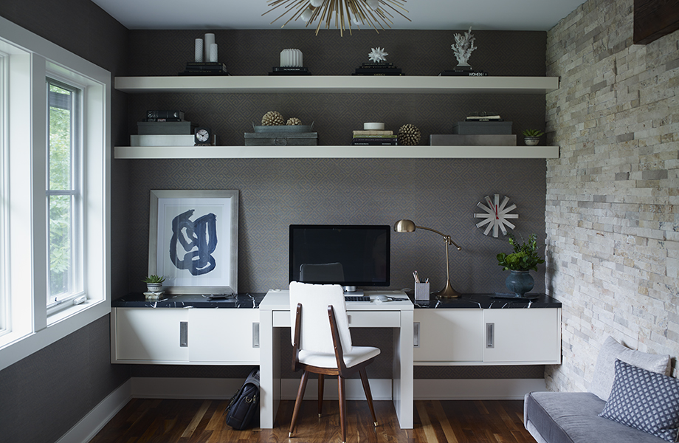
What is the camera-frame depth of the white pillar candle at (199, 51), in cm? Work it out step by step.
Edges: (199, 38), (198, 62)
Physical size parallel to the image plane ≈ 17.4 cm
Apparent size = √((199 - 198)² + (62 - 38)²) = 24 px
Focal length ≈ 490 px
Depth = focal length × physical size / apparent size = 490 × 17.4 / 24 = 355.2 cm
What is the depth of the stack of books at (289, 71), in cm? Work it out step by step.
Edges: (268, 73), (311, 73)
Physical size parallel to the image plane ≈ 30.5 cm
Apparent size = 311 - 268 = 43 px
Depth = focal length × physical size / apparent size = 490 × 30.5 / 43 = 347.6 cm
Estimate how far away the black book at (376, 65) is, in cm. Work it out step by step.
Edges: (360, 66), (396, 66)
Physical size parallel to the image plane ≈ 25.3 cm
Apparent size = 396 - 360 = 36 px
Depth = focal length × physical size / apparent size = 490 × 25.3 / 36 = 344.4 cm
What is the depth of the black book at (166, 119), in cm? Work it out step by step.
Edges: (143, 119), (184, 120)
Physical size parallel to the image plane ≈ 29.2 cm
Apparent size = √((184 - 143)² + (120 - 119)²) = 41 px
Depth = focal length × physical size / apparent size = 490 × 29.2 / 41 = 349.0 cm
